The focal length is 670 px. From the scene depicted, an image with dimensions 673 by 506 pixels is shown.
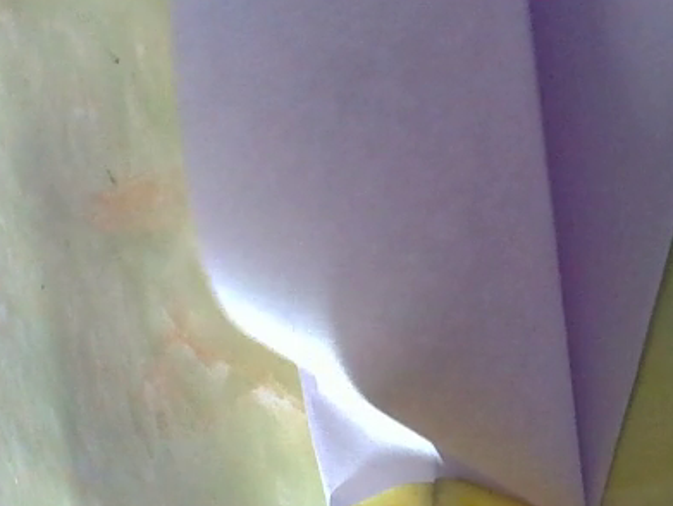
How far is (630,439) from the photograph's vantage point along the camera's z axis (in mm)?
67

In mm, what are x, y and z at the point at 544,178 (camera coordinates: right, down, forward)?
(21, -8, 65)

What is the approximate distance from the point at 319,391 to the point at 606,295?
0.06 metres

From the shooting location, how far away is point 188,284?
148 millimetres

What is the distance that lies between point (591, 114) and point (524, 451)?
0.04m

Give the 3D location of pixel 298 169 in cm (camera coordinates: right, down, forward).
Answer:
(-0.5, -1.1, 8.8)

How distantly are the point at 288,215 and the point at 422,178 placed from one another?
0.03 meters

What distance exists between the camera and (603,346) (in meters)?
0.07

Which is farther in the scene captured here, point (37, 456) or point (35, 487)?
point (35, 487)

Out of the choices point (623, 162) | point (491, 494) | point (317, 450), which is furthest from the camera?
point (317, 450)

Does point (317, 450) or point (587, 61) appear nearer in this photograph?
point (587, 61)

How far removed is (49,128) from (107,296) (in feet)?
0.16

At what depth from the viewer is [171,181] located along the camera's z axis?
0.14 meters

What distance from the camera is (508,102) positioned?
6.6 centimetres

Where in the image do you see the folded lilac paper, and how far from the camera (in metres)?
(384, 147), 0.077 metres

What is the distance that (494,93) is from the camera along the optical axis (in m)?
0.07

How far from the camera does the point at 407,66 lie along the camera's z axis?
0.07 metres

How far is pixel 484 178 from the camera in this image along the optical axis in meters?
0.07
